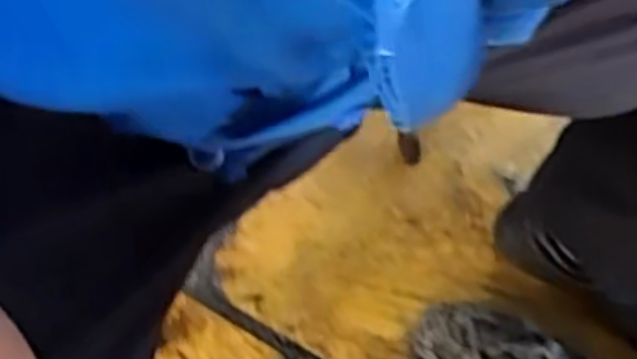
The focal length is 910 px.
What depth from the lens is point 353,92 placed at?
1.586 feet

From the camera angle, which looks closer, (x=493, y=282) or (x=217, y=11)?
(x=217, y=11)

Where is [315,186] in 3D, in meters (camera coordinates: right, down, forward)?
(-0.004, 0.007, 0.981)

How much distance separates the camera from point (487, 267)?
0.96 m

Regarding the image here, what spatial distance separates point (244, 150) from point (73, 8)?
0.17 meters

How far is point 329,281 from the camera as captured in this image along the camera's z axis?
0.94 meters

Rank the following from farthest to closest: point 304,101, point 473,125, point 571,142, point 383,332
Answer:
point 473,125 → point 383,332 → point 571,142 → point 304,101

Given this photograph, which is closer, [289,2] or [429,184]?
[289,2]

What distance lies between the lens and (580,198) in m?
0.78

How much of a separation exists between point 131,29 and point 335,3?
85mm

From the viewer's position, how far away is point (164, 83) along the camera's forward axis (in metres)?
0.41

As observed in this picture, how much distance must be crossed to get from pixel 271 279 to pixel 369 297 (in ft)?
0.33

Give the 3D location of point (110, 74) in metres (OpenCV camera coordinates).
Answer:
(-0.087, -0.044, 0.376)

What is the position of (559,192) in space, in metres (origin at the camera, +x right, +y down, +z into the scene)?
(0.209, 0.011, 0.810)

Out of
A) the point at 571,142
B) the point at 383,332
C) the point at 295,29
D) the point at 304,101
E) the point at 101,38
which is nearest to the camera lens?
the point at 101,38

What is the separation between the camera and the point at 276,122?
485 mm

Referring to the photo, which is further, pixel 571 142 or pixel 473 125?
pixel 473 125

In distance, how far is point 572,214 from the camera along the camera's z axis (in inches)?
31.36

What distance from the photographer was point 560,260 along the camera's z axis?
2.909 ft

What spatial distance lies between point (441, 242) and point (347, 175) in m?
0.12

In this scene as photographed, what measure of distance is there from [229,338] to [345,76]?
0.49 meters

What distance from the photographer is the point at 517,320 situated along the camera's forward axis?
0.89m

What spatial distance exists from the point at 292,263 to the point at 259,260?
3.5 cm
